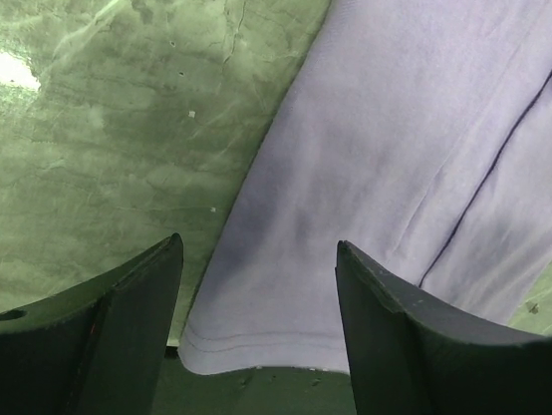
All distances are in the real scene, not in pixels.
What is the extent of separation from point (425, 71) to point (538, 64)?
7.2cm

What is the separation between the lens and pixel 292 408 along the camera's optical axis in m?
0.26

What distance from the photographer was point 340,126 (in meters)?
0.18

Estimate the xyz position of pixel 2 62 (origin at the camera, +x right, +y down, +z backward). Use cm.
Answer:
(-8.7, -4.6, -12.2)

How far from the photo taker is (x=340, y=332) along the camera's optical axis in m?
0.24

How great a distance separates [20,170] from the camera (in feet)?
0.45

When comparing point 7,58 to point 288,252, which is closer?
point 7,58

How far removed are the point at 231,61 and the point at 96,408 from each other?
11.9 cm

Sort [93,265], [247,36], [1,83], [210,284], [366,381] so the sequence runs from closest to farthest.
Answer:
[366,381]
[1,83]
[247,36]
[93,265]
[210,284]

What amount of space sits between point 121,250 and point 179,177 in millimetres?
42

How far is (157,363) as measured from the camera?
12.4cm

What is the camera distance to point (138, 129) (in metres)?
0.15

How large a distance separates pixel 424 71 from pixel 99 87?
0.14m

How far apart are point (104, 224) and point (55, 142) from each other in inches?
1.51

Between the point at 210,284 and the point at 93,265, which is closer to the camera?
the point at 93,265

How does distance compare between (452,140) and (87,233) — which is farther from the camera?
(452,140)

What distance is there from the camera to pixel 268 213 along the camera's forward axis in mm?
185

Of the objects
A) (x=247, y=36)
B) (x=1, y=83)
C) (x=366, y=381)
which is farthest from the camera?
(x=247, y=36)

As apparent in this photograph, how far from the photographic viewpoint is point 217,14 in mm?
137

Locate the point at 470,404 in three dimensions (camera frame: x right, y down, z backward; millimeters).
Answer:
(28, 28, -55)

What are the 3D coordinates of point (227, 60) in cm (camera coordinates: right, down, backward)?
(-1.8, -5.6, -14.6)

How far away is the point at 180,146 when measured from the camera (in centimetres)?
15.6

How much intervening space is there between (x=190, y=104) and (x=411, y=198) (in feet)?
0.42
